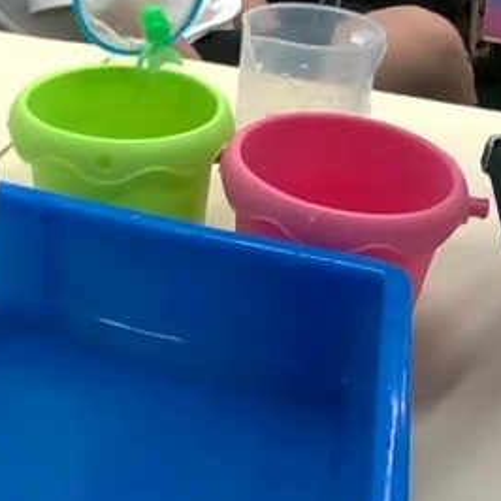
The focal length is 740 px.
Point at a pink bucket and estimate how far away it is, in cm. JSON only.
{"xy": [330, 179], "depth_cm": 37.1}
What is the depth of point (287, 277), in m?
0.29
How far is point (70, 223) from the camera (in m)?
0.31
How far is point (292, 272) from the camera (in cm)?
28.8
